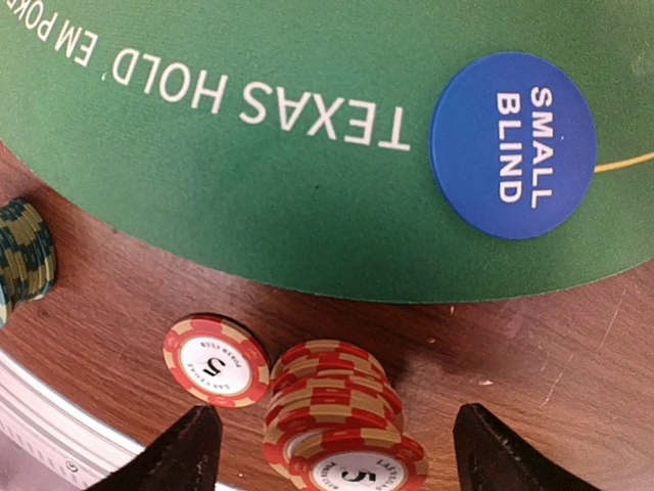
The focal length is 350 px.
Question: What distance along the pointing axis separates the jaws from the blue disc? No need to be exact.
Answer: 16 mm

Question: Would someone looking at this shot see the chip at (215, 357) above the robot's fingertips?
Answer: yes

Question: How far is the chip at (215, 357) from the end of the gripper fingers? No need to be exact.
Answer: 47 mm

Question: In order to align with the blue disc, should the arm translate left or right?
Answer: right

